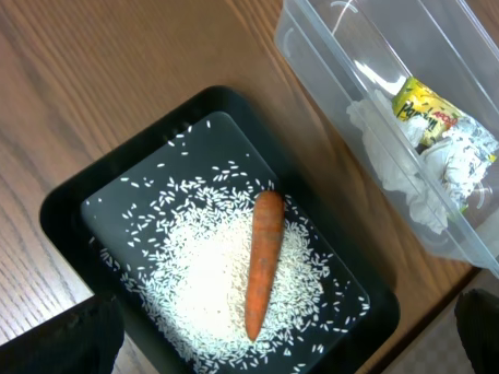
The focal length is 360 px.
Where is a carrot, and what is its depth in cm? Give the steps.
Location: (269, 209)
Edges: (258, 333), (270, 191)
Apparent size = √((270 − 258)² + (333 − 191)²) = 143 px
Physical size ≈ 12.5 cm
Distance from the camera = focal length × physical size / apparent size = 360 × 12.5 / 143 = 31.5 cm
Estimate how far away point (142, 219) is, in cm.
31.1
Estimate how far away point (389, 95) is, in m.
0.382
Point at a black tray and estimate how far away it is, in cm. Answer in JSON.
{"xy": [68, 214], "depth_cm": 29.6}
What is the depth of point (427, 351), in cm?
36.2
